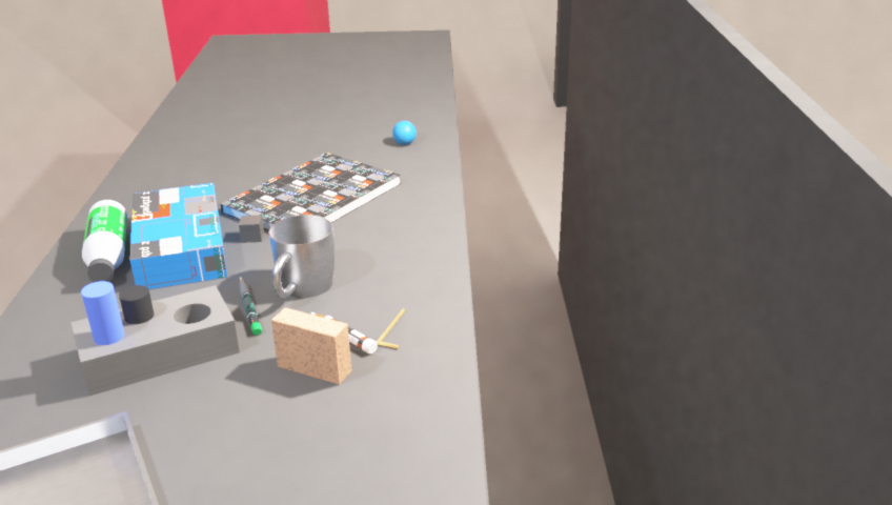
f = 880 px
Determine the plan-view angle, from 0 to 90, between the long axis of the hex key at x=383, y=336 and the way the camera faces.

~22 deg

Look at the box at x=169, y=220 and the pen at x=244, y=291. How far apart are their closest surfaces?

~21 mm

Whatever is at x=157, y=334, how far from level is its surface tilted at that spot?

~1 deg

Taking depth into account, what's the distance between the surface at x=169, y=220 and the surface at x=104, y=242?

~87 mm

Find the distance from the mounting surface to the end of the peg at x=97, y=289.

~59 mm

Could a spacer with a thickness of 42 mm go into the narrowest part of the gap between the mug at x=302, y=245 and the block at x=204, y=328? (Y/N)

Y

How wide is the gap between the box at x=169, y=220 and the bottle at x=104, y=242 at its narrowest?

~11 mm

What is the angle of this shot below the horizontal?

~30 deg

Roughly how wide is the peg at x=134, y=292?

~31 mm

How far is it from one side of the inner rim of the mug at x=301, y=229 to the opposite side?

~74 mm

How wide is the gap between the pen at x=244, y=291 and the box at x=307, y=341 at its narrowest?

~54 mm

